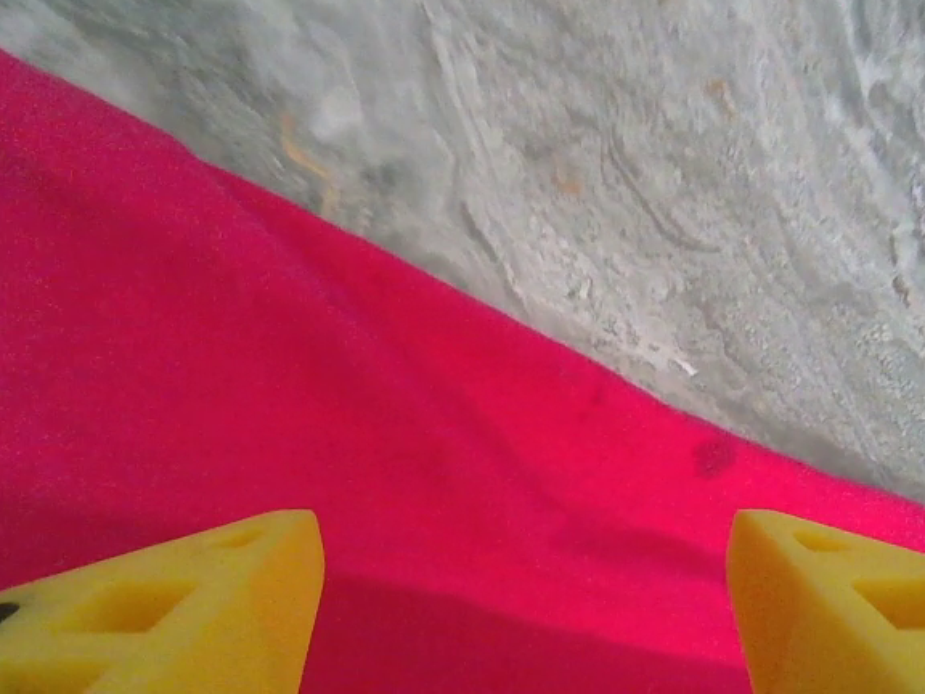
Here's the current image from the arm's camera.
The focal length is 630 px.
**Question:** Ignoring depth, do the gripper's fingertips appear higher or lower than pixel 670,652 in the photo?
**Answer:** higher

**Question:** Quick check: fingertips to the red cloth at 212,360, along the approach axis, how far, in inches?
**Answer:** 2.4

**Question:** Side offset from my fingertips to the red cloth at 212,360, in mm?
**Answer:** left by 74

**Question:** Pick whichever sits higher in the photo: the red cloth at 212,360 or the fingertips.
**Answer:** the red cloth at 212,360

